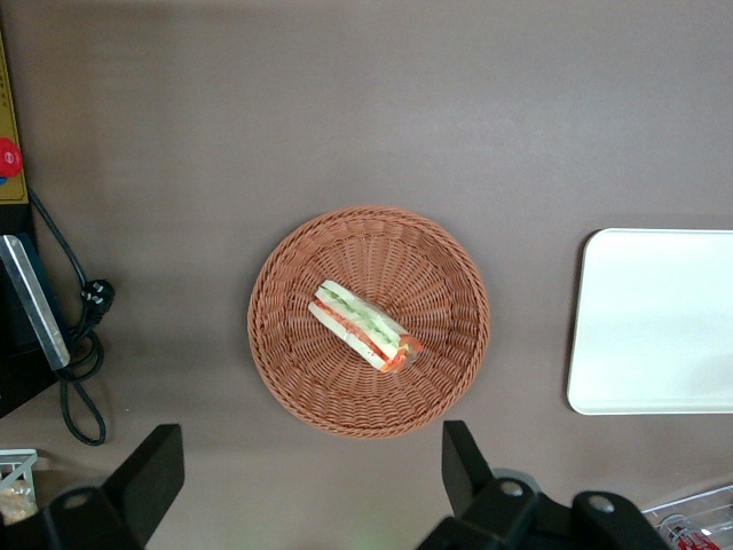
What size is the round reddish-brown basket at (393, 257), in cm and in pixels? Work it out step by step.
Real size ≈ 29.1 cm
Edge pixels: (249, 321), (488, 321)
Size in the image = 488 - 249 = 239 px
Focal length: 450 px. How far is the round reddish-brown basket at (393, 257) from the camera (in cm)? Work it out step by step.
Depth = focal length × real size / size in the image = 450 × 29.1 / 239 = 54.8 cm
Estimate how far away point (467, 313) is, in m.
0.56
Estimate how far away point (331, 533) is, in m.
0.66
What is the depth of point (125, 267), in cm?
56.6
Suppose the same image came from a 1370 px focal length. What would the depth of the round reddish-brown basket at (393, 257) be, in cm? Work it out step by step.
Depth = focal length × real size / size in the image = 1370 × 29.1 / 239 = 166.8 cm
